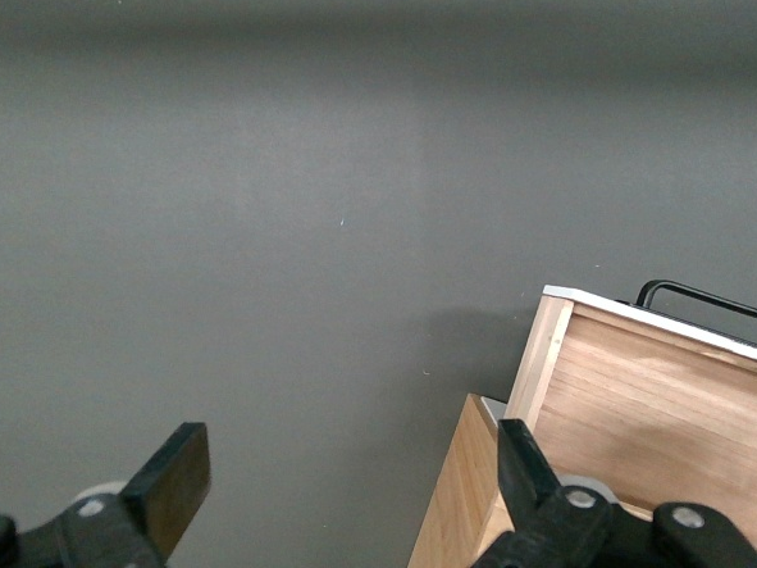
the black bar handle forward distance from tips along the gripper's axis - 27.7 centimetres.
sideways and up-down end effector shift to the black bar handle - Right 25.0 centimetres and up 2.1 centimetres.
